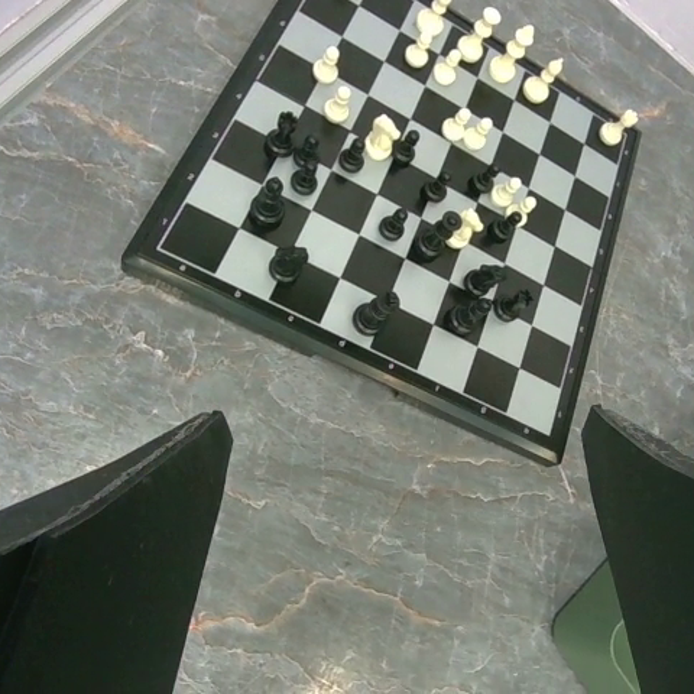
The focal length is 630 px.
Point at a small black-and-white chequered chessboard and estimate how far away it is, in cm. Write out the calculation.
Location: (495, 376)
Opposite edges: (214, 106), (602, 285)
Apparent size = √((602 - 214)² + (285 - 106)²) = 427 px
Actual size ≈ 28.0 cm
Distance from the camera = focal length × actual size / apparent size = 630 × 28.0 / 427 = 41.3 cm
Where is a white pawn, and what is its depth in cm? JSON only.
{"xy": [324, 65], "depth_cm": 38.9}
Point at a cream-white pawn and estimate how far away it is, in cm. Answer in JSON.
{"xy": [613, 129], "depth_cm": 47.3}
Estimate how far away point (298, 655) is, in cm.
32.3
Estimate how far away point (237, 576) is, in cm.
32.2
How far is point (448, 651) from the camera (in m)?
0.35
